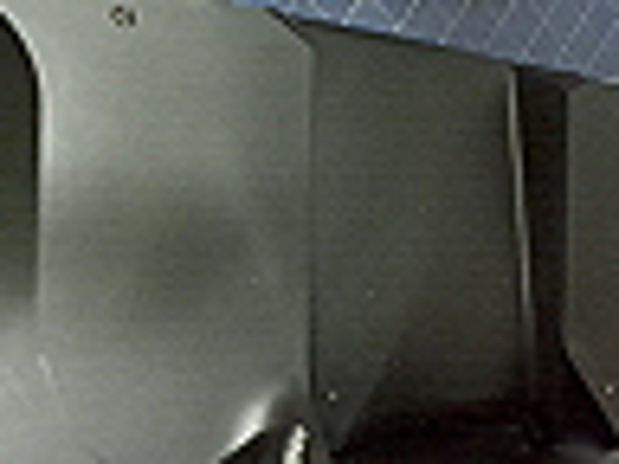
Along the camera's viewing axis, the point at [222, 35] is 290 mm out.
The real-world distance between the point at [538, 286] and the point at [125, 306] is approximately 280 mm.
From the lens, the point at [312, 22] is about 364 mm away.
